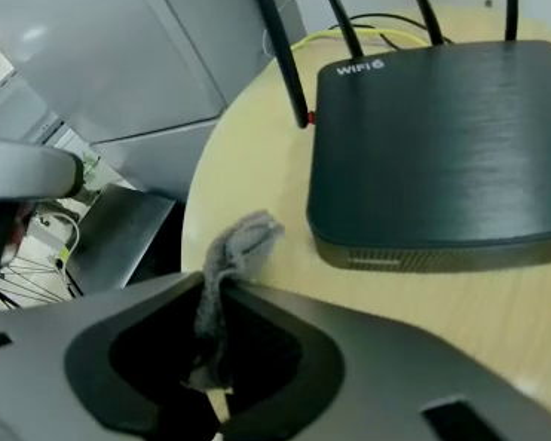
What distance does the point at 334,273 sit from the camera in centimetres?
15.0

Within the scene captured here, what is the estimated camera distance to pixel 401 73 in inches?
5.87

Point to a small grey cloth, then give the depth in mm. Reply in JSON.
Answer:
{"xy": [236, 248], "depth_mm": 119}

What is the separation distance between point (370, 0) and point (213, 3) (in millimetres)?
315

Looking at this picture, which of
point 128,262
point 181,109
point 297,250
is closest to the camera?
point 297,250

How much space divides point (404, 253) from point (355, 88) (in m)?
0.124

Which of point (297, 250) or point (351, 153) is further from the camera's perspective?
point (297, 250)

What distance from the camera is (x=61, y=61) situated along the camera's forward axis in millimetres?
225

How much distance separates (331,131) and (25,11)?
0.537 meters

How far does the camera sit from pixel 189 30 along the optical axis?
235 millimetres

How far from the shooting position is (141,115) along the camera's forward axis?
34.5 centimetres

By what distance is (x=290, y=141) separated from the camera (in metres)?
0.214

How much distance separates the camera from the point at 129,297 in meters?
0.075

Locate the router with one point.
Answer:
(474, 152)

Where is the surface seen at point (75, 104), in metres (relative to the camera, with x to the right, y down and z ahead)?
(-0.460, -0.249, 0.336)

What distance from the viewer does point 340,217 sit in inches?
4.69

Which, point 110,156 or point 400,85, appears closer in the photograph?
point 400,85

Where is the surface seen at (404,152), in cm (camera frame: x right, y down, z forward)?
(7.5, -3.4, 12.2)

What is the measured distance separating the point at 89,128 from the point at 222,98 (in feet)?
1.306
